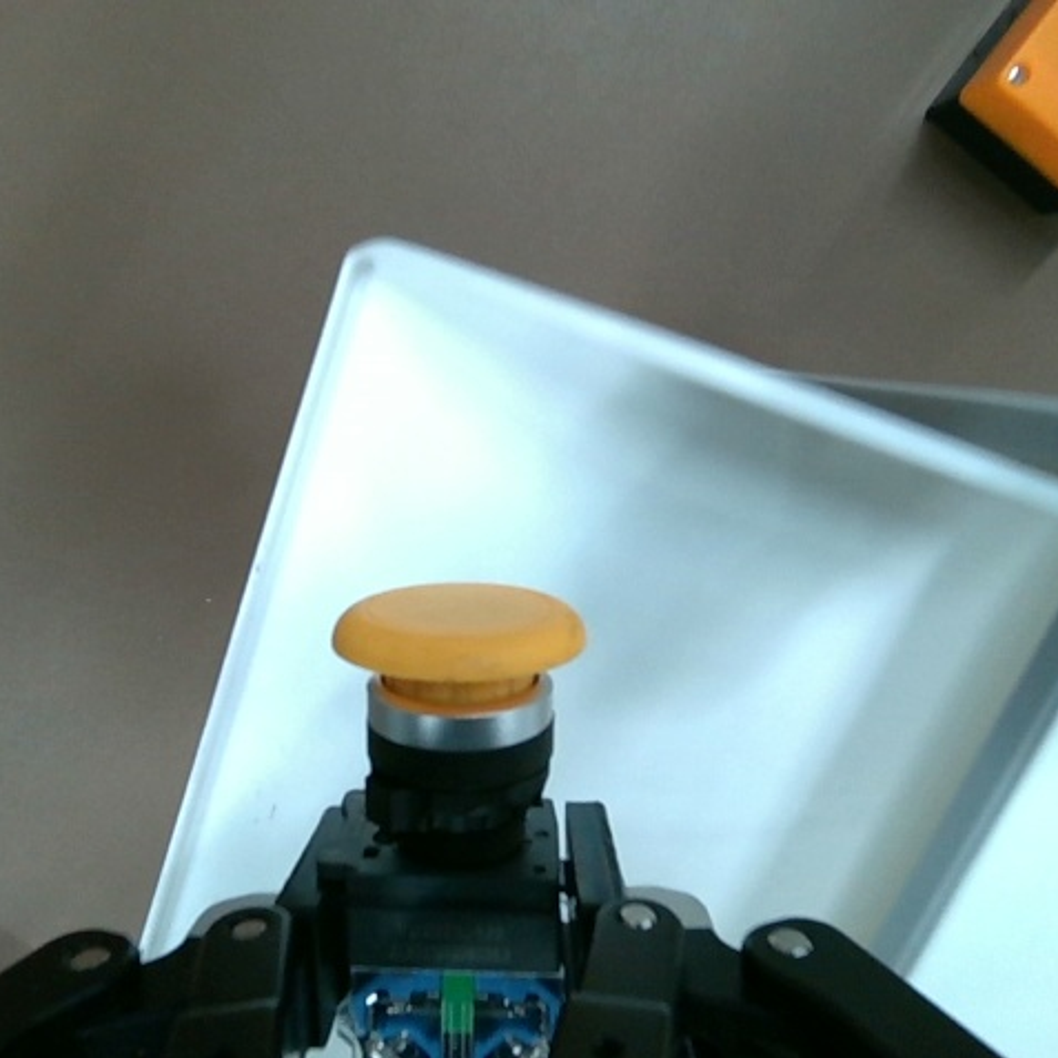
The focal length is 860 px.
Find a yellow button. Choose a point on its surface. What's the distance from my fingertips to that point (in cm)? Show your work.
Where the fingertips would meet: at (463, 848), depth ≈ 16.4 cm
Yellow button: at (449, 644), depth ≈ 12.6 cm
Forward = object depth - fingertip depth = 12.6 - 16.4 = -3.8 cm
Right of the fingertips ≈ 0.0 cm
Down from the fingertips ≈ -4.4 cm
Straight-line distance = sqrt(forward^2 + right^2 + down^2) = sqrt((-3.8)^2 + 0.0^2 + (-4.4)^2) = 5.8 cm
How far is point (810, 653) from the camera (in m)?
0.21
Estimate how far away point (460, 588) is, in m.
0.15
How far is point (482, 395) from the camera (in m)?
0.20
